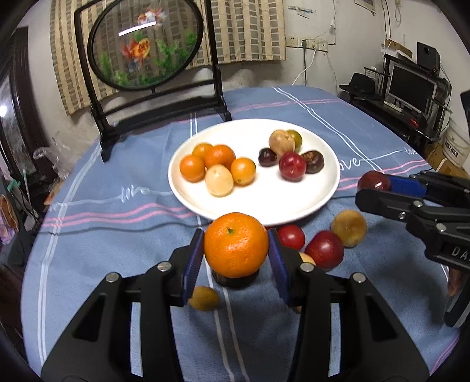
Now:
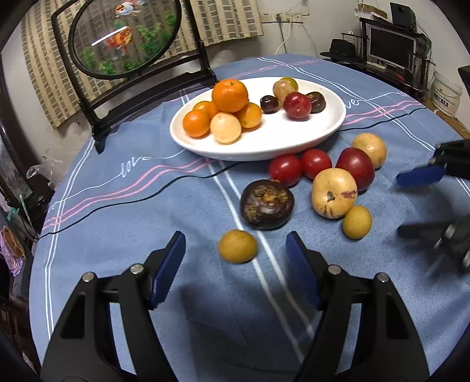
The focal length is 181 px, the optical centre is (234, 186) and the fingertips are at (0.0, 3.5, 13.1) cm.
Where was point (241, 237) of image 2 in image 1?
[207, 294]
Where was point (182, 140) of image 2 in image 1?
[176, 186]
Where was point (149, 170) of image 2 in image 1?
[145, 206]
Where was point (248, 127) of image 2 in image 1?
[240, 183]
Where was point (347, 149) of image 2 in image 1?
[322, 232]
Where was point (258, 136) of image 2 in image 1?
[248, 194]
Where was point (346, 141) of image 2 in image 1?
[331, 213]
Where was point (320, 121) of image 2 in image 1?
[311, 189]
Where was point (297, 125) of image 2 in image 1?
[288, 186]
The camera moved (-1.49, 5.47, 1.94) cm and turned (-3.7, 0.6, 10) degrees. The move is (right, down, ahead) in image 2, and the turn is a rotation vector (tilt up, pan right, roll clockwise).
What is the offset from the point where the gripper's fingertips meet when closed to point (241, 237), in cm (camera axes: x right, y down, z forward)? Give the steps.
In image 1: (207, 294)
Lens distortion: too large to triangulate
Depth by eye ≈ 12.6 cm
Right of the camera ≈ 0.5 cm
Down from the camera ≈ 3.7 cm
Offset = (right, down, depth) - fingertips = (0.5, 3.7, 12.6) - (0.0, 3.5, 13.1) = (0.5, 0.2, -0.5) cm
Between the fingers? yes
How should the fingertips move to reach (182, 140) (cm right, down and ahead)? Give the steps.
In image 1: (176, 186)
Lens distortion: small
Without the rotation = (176, 186) rotated by (3.7, -0.6, -10) degrees = (174, 185)
Shift in y = 185 - 140 = 45 px
Pixels from centre = 185 - 186 = -1 px
Depth = (focal length · move down - pixels from centre · move ahead) / shift = (181 · 5.47 - (-1) · 1.94) / 45 = (990.07 - (-1.94)) / 45 = 992.01 / 45 = 22.0 cm
Right of the camera ≈ -6.7 cm
Down from the camera ≈ -5.9 cm
Offset = (right, down, depth) - fingertips = (-6.7, -5.9, 22.0) - (0.0, 3.5, 13.1) = (-6.7, -9.4, 8.9) cm
Between the fingers? no
